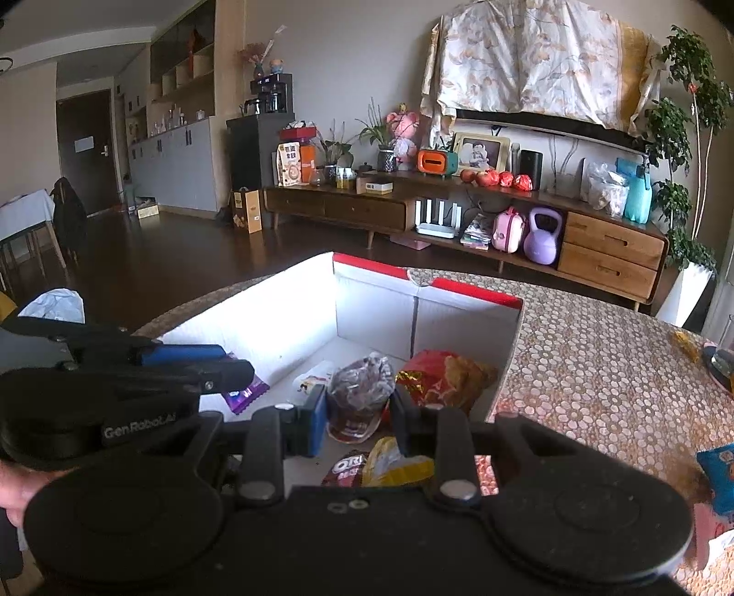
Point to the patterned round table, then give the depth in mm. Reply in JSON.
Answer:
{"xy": [597, 367], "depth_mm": 347}

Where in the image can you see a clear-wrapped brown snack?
[363,381]

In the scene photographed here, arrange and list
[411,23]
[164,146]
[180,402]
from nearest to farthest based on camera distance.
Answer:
[180,402] < [411,23] < [164,146]

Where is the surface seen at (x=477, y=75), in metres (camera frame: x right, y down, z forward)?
(0.616, -1.249, 1.419)

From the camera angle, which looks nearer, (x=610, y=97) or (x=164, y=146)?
(x=610, y=97)

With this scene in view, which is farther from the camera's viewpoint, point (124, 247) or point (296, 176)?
point (124, 247)

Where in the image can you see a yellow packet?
[395,463]

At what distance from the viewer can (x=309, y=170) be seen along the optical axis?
7.383 ft

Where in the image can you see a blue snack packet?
[718,468]

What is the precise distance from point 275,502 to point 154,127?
14.849 feet

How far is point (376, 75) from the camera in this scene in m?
1.792

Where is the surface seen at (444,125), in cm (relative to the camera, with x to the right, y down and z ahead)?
(45.0, -100.4, 161.3)

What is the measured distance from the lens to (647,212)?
111.2cm

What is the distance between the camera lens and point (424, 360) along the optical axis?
0.285 metres

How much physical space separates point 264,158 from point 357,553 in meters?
2.560

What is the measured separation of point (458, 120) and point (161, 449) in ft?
6.530

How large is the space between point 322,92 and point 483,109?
117.6 centimetres

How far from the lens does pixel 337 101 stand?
203.5cm

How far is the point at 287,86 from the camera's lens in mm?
2142

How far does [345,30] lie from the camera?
1724mm

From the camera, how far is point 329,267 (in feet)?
1.203
